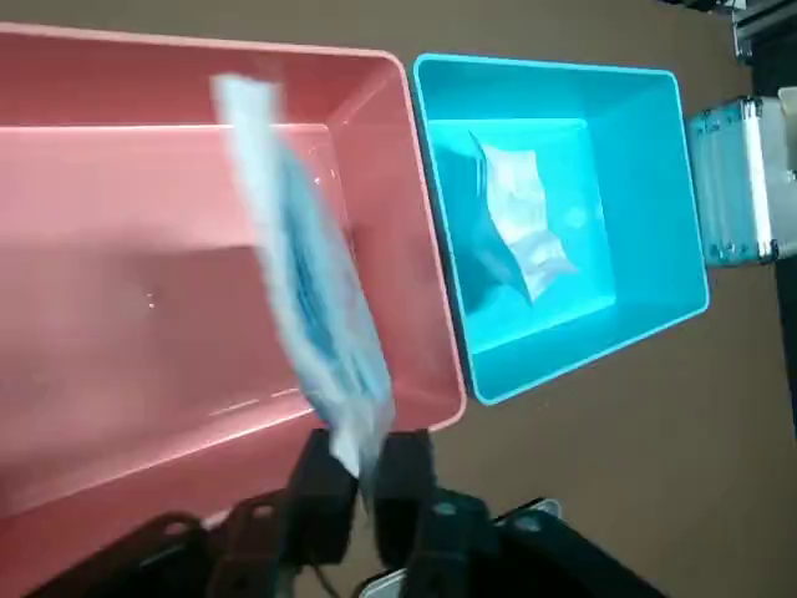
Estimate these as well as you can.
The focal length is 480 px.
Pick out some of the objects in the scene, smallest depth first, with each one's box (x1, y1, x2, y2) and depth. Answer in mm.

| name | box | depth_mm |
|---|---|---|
| pink plastic bin | [0, 24, 465, 596] | 309 |
| white plastic packet | [473, 136, 577, 303] | 449 |
| blue plastic bin | [413, 55, 709, 404] | 536 |

